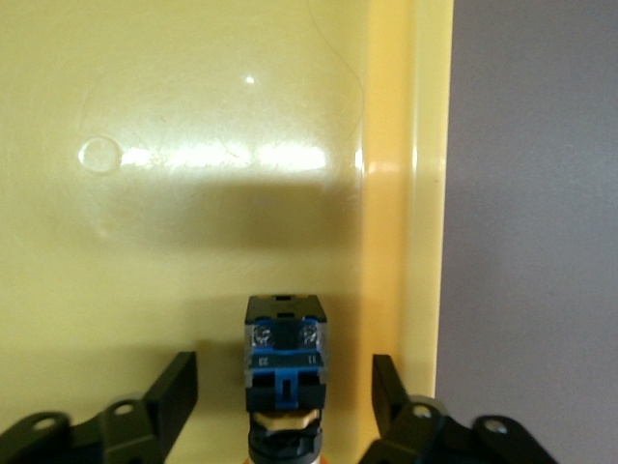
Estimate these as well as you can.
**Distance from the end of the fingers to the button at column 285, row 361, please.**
About 3.4 centimetres.

